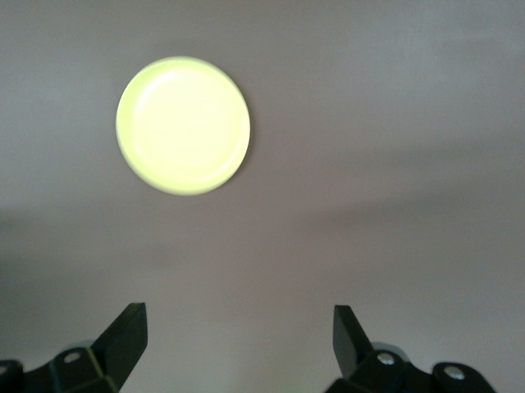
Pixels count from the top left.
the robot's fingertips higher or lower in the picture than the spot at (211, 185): lower
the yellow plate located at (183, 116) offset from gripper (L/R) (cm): left: 10.1
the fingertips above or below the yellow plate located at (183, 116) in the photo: below
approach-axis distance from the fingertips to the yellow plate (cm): 30.3
